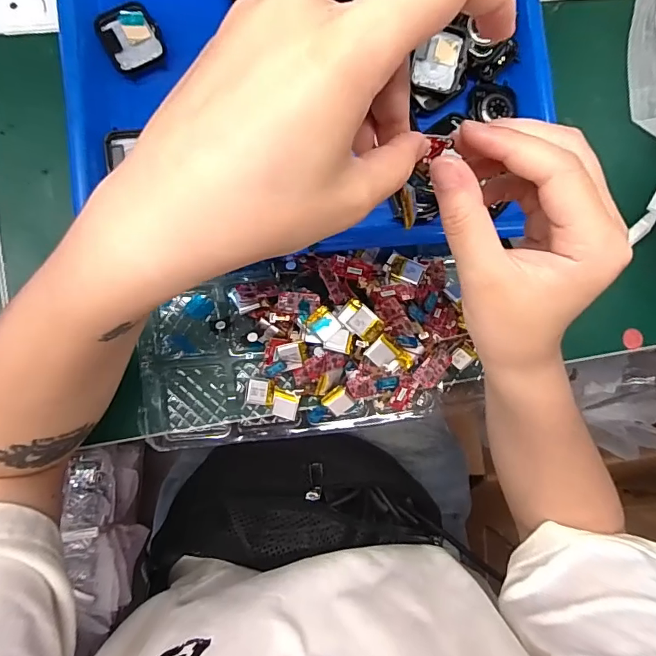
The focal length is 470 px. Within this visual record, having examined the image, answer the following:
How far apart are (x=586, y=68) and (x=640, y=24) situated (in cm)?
5.3

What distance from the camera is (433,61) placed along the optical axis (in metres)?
0.331

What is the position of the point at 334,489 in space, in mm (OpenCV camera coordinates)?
(6, 147, 424)

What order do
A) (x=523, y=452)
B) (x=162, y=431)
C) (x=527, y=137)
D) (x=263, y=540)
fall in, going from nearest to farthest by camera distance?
(x=527, y=137) → (x=523, y=452) → (x=162, y=431) → (x=263, y=540)

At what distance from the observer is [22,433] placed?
222 millimetres

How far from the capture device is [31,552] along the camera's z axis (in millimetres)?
227

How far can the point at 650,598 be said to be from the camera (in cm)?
27.0

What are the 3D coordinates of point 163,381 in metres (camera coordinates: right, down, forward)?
(-0.115, 0.037, 0.325)

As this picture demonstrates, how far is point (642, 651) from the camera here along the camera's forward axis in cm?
23.9

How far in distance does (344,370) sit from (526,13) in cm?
29.0

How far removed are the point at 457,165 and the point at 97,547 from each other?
89.5cm

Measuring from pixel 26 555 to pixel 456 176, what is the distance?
0.865 ft

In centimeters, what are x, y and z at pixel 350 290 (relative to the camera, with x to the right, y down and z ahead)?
(1.6, -2.6, 32.3)

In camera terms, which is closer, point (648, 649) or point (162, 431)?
point (648, 649)

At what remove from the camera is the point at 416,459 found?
1.656 feet

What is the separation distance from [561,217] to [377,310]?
0.150 metres

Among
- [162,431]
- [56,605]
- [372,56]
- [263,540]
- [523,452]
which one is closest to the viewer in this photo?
[372,56]

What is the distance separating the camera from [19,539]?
0.740 feet

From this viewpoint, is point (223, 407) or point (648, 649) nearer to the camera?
point (648, 649)

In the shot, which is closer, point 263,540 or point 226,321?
point 226,321

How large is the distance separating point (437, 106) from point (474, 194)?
175 millimetres

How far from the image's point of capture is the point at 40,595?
22.6cm

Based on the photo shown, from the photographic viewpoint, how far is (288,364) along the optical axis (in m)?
0.323
